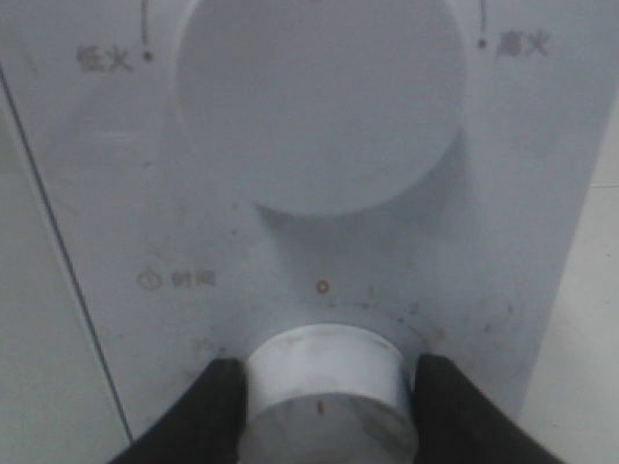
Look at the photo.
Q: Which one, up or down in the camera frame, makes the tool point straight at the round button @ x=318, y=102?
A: Up
